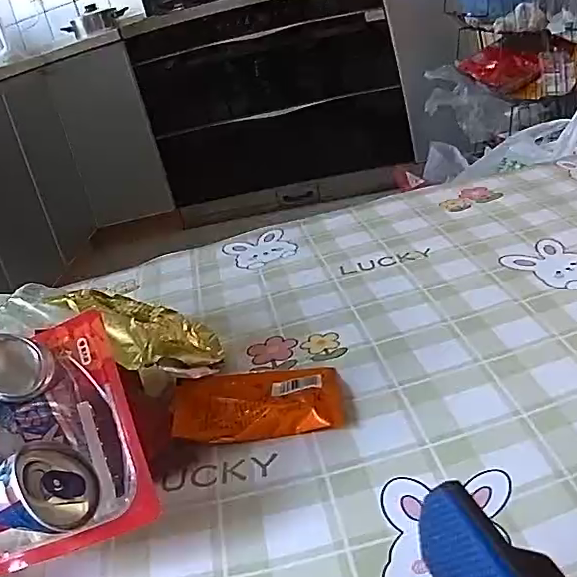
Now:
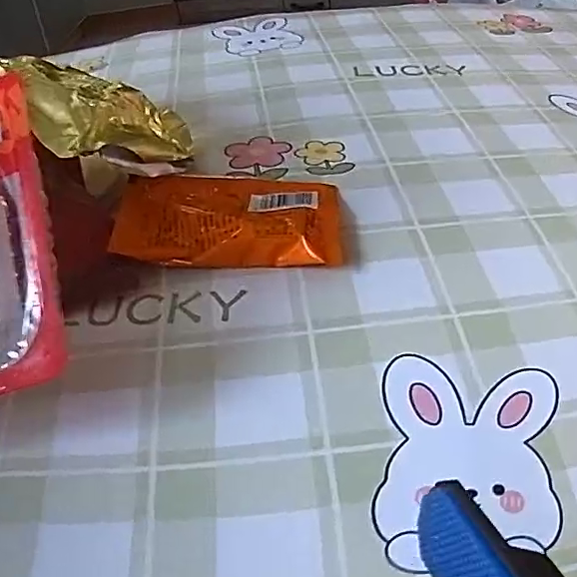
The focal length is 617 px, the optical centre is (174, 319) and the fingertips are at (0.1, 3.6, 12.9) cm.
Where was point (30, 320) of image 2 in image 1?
[130, 484]
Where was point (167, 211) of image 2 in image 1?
[210, 403]
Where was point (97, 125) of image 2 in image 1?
[152, 343]
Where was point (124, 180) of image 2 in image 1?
[173, 383]
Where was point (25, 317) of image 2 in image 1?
[125, 482]
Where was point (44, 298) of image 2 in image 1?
[138, 469]
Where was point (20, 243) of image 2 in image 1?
[114, 432]
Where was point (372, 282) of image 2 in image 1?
[368, 433]
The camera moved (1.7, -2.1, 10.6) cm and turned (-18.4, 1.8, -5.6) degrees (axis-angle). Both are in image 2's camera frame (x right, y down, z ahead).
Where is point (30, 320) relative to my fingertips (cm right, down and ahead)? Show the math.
Same point in image 1: (130, 484)
Lens distortion: small
Corrected for the turn = (130, 484) rotated by (18.4, -1.8, 5.6) degrees = (106, 277)
Parallax in x = 106 − 30 = 76 px
Pixels from centre = 106 − 174 = -68 px
Depth = (focal length × move right − pixels from centre × move ahead) ÷ parallax = (617 × 1.7 − (-68) × 10.6) ÷ 76 = (1048.9 − (-720.8)) ÷ 76 = 1769.7 ÷ 76 = 23.3 cm
Right of the camera ≈ -5.6 cm
Down from the camera ≈ 0.1 cm
From the fingertips = (right, down, depth) − fingertips = (-5.6, 0.1, 23.3) − (0.1, 3.6, 12.9) = (-5.7, -3.5, 10.4) cm
Is that point where the fingertips would close? no
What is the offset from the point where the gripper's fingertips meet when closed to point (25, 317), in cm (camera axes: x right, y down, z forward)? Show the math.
Same point in image 1: (125, 482)
Lens distortion: small
Corrected for the turn = (125, 482) rotated by (18.4, -1.8, 5.6) degrees = (101, 274)
Parallax in x = 101 − 25 = 76 px
Pixels from centre = 101 − 174 = -73 px
Depth = (focal length × move right − pixels from centre × move ahead) ÷ parallax = (617 × 1.7 − (-73) × 10.6) ÷ 76 = (1048.9 − (-773.8)) ÷ 76 = 1822.7 ÷ 76 = 24.0 cm
Right of the camera = (x − centre x) × depth ÷ focal length = (25 − 174) × 24.0 ÷ 617 = -5.8 cm
Down from the camera = (y − centre y) × depth ÷ focal length = (317 − 319) × 24.0 ÷ 617 = -0.1 cm
From the fingertips = (right, down, depth) − fingertips = (-5.8, -0.1, 24.0) − (0.1, 3.6, 12.9) = (-5.9, -3.7, 11.1) cm
Is that point where the fingertips would close? no
